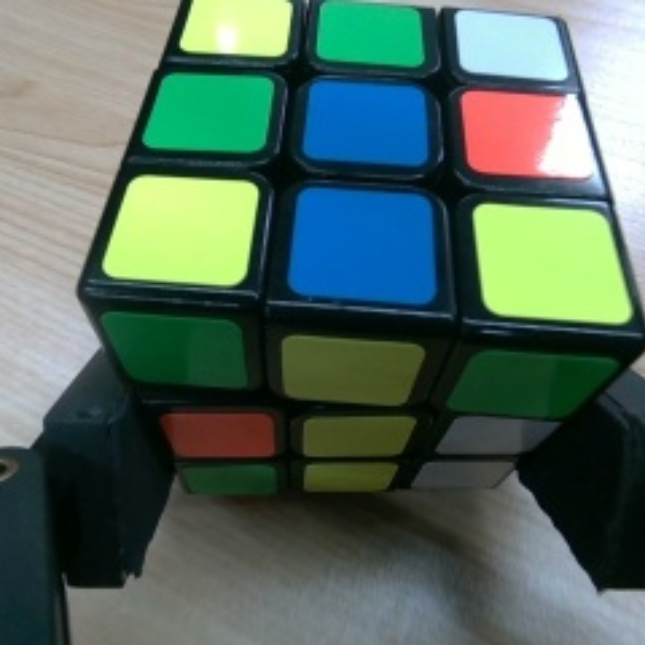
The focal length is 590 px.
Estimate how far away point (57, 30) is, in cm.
18.8
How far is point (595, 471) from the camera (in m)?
0.070
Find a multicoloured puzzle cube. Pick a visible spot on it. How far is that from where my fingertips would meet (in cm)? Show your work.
Where the fingertips would meet: at (340, 356), depth ~ 11.2 cm
Multicoloured puzzle cube: at (356, 288), depth ~ 5.3 cm
Ahead = object depth - fingertip depth = 5.3 - 11.2 = -5.9 cm
Right of the fingertips ~ -0.3 cm
Down from the fingertips ~ -1.0 cm
Distance = sqrt(ahead**2 + right**2 + down**2) = sqrt((-5.9)**2 + (-0.3)**2 + (-1.0)**2) = 6.0 cm
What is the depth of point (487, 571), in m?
0.102
